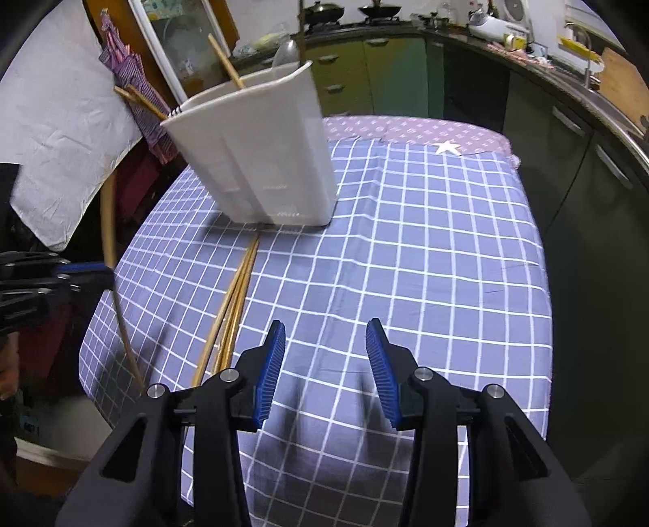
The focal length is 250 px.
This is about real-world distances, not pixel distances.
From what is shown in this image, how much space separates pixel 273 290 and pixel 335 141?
26.1 centimetres

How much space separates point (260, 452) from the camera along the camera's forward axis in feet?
0.517

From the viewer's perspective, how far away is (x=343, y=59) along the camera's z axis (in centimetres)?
115.7

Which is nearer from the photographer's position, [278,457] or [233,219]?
[278,457]

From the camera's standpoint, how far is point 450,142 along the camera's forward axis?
0.306 metres

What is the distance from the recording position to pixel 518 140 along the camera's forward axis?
1.925 ft

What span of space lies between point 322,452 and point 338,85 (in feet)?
5.871

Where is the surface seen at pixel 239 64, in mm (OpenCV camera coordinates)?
(-530, -1319, 1149)

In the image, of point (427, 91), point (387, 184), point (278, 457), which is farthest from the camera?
point (427, 91)

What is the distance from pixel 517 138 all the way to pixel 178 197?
1.025 metres

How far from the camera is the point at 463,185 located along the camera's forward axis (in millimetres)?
256

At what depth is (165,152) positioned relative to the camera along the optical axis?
3.559 ft

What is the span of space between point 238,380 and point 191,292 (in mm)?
226

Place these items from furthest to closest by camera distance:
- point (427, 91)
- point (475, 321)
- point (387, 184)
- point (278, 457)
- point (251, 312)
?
point (427, 91) > point (387, 184) > point (251, 312) > point (475, 321) > point (278, 457)

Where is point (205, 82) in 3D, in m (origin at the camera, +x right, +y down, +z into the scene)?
(-0.674, -1.076, 1.036)

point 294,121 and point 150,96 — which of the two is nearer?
point 294,121

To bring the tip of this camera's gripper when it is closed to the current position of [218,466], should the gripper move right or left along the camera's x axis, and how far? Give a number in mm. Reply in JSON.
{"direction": "left", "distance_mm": 26}

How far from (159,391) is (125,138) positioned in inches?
54.96

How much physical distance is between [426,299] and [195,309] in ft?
0.766

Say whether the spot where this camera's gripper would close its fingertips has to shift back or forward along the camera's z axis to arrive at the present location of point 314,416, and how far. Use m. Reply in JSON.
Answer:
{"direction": "forward", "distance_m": 0.039}

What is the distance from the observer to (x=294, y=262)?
9.81 inches

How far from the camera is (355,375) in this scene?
0.588 feet

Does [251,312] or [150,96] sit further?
[150,96]

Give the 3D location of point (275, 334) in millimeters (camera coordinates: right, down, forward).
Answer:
(-20, 29, 105)

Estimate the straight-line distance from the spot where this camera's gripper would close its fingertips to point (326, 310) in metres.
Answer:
0.085

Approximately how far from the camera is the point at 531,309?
164mm

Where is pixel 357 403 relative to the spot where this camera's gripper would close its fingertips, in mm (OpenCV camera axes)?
(25, 65, 38)
